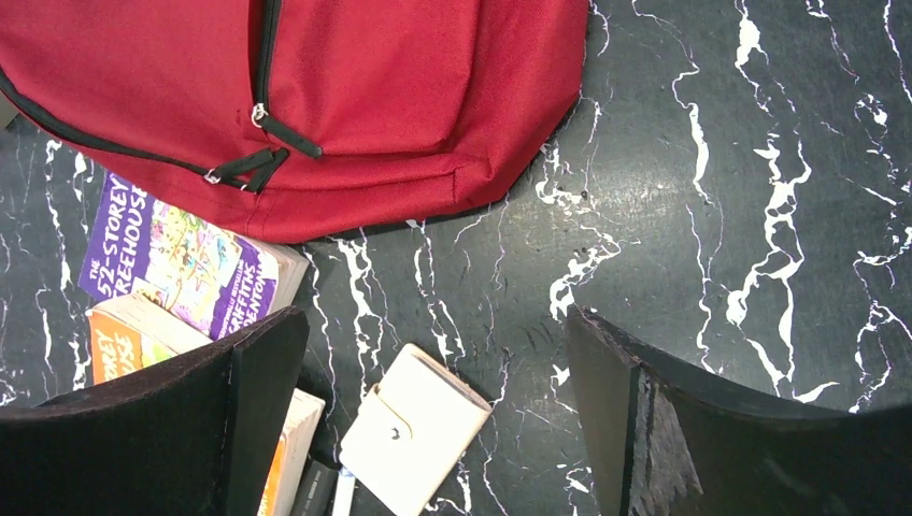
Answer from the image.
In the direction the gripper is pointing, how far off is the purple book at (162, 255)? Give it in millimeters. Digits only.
174

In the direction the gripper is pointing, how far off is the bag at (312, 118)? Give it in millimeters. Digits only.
210

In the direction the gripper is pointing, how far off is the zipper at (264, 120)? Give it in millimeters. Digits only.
205

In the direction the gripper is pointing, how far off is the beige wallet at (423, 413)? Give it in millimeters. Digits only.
46

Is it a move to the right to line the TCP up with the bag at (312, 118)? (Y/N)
N.

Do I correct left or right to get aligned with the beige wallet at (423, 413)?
left

